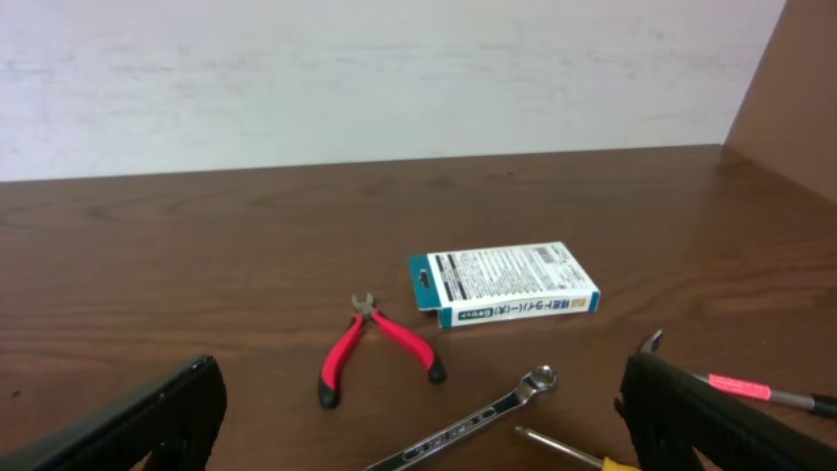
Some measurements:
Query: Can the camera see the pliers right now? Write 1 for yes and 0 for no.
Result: 1
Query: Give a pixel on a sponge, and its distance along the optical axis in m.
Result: I can't find the sponge in this picture.
